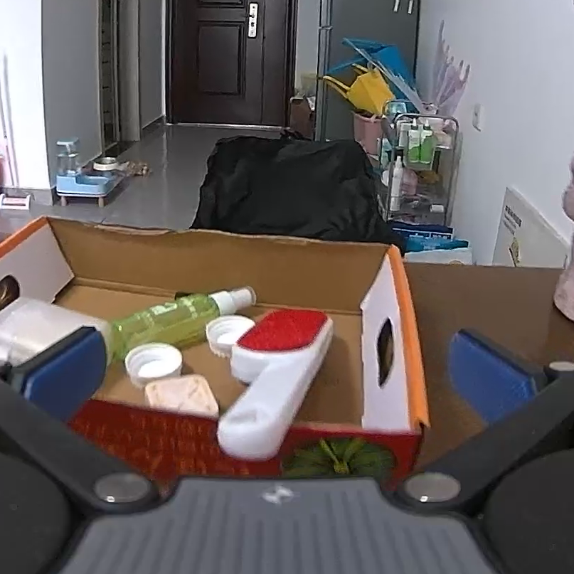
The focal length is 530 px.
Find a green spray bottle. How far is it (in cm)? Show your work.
Location: (178, 317)
Edges: (174, 298), (186, 348)
Apparent size = √((186 - 174)² + (348 - 298)²) = 51 px
Real size ≈ 4.1 cm
Depth = focal length · real size / apparent size = 530 · 4.1 / 51 = 42.6 cm
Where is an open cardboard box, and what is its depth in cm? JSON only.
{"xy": [402, 335], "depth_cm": 32.7}
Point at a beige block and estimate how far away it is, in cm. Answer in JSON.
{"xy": [182, 395], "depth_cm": 30.8}
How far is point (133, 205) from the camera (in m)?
2.847
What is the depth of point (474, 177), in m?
1.749
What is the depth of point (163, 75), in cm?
467.0
